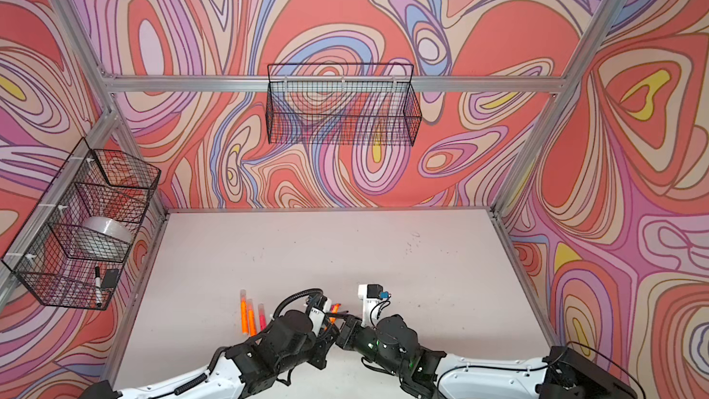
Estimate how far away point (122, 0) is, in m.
0.788
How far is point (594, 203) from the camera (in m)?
0.853
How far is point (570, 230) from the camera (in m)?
0.932
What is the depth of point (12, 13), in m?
0.670
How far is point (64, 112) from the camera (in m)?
0.793
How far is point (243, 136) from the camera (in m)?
1.061
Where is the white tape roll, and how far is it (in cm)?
(108, 230), 74.5 cm
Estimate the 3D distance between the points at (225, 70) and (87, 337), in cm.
75.6
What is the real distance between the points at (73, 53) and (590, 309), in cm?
138.6
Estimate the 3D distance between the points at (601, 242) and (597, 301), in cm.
14.2
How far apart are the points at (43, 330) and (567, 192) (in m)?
1.282
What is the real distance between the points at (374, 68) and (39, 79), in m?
0.763
